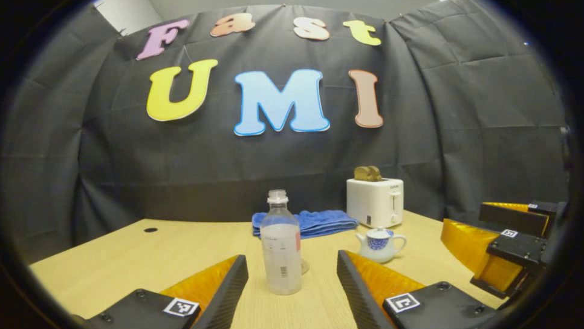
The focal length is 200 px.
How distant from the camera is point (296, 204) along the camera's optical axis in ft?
2.332

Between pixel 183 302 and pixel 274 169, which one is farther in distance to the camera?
pixel 274 169

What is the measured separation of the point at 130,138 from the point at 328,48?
1.083m

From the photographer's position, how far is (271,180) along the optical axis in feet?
2.334

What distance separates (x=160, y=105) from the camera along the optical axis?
711 mm

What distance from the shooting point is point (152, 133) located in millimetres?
702

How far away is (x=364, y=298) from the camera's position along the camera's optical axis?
0.073 m

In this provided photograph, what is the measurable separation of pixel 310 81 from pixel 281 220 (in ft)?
2.257

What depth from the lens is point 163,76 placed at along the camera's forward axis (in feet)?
2.375

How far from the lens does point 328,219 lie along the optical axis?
0.629 metres

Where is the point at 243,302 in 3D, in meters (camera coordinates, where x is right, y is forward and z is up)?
(-0.082, 0.245, -0.268)

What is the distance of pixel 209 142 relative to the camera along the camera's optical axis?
2.334ft

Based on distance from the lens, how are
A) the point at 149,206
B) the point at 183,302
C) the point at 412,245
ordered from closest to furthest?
the point at 183,302 < the point at 412,245 < the point at 149,206

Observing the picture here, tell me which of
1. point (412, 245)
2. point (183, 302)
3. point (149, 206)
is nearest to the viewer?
point (183, 302)

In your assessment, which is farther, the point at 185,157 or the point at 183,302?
the point at 185,157

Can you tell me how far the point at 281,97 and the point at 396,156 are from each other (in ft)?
1.812

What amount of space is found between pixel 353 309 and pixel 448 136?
94.1 centimetres

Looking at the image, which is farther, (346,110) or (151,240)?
(346,110)

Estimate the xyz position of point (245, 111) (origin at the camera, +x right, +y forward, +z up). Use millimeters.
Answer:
(-184, 725, 239)

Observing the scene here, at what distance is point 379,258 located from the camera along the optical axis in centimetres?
34.1

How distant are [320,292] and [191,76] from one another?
1.006m

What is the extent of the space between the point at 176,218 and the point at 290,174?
53.3 centimetres

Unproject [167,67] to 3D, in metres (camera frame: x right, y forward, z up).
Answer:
(-0.635, 0.731, 0.585)
